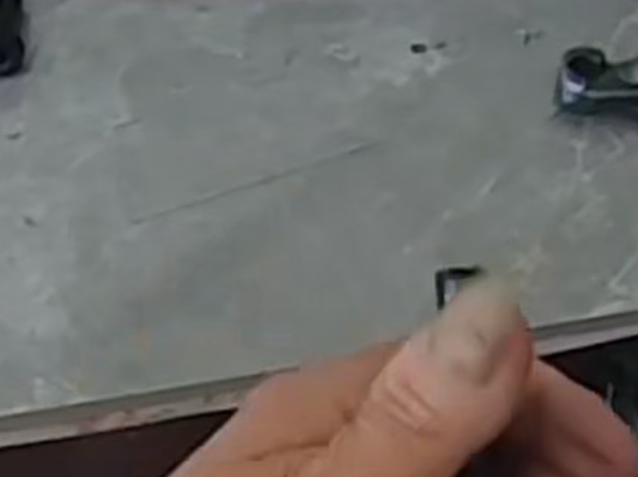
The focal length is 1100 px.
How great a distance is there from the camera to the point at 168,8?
453mm

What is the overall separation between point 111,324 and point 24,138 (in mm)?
91

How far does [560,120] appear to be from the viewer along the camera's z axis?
1.348 ft

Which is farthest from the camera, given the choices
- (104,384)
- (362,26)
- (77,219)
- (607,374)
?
(607,374)

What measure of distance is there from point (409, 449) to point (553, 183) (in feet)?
0.699

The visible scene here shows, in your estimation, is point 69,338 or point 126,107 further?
point 126,107

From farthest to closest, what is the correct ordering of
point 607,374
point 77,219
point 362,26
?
point 607,374 > point 362,26 > point 77,219

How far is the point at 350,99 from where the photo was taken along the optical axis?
42.0 centimetres

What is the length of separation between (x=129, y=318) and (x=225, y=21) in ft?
0.459

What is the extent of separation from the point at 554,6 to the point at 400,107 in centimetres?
8.1

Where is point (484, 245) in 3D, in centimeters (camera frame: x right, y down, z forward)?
(5.7, 0.3, 38.0)

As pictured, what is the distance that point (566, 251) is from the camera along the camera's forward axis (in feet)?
1.240

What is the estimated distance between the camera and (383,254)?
1.243ft

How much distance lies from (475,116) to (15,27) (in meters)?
0.182

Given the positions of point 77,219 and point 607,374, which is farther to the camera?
point 607,374

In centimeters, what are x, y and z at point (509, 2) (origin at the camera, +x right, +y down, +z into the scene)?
(7.5, -9.2, 45.0)

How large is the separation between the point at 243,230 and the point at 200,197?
21 millimetres

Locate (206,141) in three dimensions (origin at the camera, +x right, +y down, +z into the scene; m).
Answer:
(-0.041, -0.035, 0.408)

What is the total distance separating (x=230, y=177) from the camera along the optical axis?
0.398 m

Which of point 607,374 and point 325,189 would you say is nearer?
point 325,189

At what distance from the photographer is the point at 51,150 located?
0.410 meters

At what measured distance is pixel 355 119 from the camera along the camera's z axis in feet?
1.359

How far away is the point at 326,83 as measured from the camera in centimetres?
42.6
